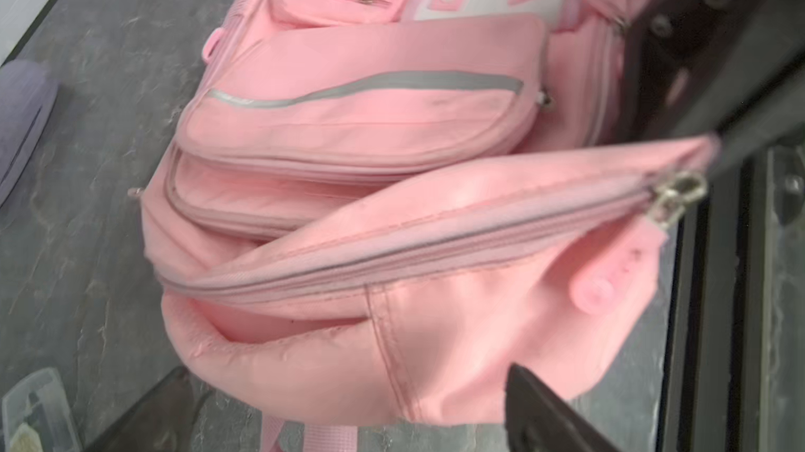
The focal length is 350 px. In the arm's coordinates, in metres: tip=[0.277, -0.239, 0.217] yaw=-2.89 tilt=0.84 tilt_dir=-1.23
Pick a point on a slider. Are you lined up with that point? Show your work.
Slider: at (675, 189)
Spot straight below the gripper: (357, 370)
Error right in the picture ≈ 0.096 m
Error up in the picture ≈ 0.047 m
Picture right, in the arm's axes = (cos(yaw), sin(yaw)) = (cos(-2.89), sin(-2.89)) = (-0.969, -0.249)
Picture up, in the arm's axes = (-sin(yaw), cos(yaw)) = (0.249, -0.969)
Move = error right × picture right + error up × picture up = 0.096 × (-0.969, -0.249) + 0.047 × (0.249, -0.969) = (-0.081, -0.069) m
New position = tip + move = (0.277, -0.239) + (-0.081, -0.069) = (0.196, -0.308) m
Length of the move = √((-0.081)² + (-0.069)²) = 0.106 m
Lined up (within 0.02 m)? 0.106 ≥ 0.02, so no
